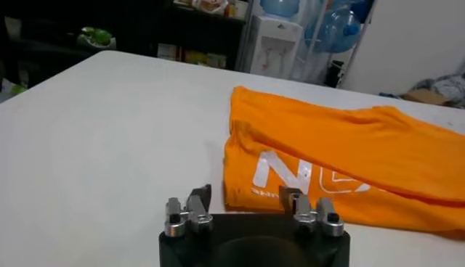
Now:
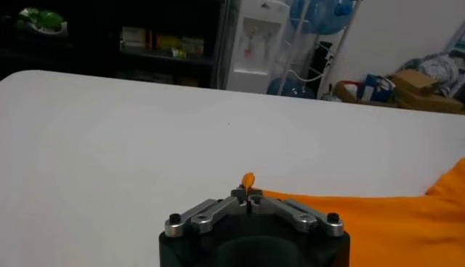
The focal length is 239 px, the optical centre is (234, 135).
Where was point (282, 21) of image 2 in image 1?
[296, 40]
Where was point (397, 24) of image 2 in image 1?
[407, 46]
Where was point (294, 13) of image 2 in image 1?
[307, 34]
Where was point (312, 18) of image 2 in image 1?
[324, 38]
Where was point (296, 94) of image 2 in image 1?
hidden
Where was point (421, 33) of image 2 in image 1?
[432, 55]
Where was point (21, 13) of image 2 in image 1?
[82, 30]
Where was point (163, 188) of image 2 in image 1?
[200, 107]
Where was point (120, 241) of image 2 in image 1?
[177, 121]
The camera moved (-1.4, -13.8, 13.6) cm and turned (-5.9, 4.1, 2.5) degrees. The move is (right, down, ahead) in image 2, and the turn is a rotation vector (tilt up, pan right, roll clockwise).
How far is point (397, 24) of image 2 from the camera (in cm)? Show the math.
Match in image 1: (407, 46)
Lens distortion: small
Corrected for the turn = (407, 46) rotated by (5.9, -4.1, -2.5) degrees = (385, 15)
Shift in x = 385 - 397 = -12 px
Pixels from centre = 385 - 234 = 151 px
Depth = (focal length * move right - pixels from centre * move ahead) / shift = (239 * (-1.4) - 151 * 13.6) / (-12) = (-334.6 - 2053.6) / (-12) = -2388.2 / (-12) = 199.0 cm
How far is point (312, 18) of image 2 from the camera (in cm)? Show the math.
Match in image 1: (324, 38)
Lens distortion: small
Corrected for the turn = (324, 38) rotated by (5.9, -4.1, -2.5) degrees = (304, 7)
Shift in y = 7 - 18 = -11 px
Pixels from centre = 7 - 135 = -128 px
Depth = (focal length * move down - pixels from centre * move ahead) / shift = (239 * (-13.8) - (-128) * 13.6) / (-11) = (-3298.2 - (-1740.8)) / (-11) = -1557.4 / (-11) = 141.6 cm
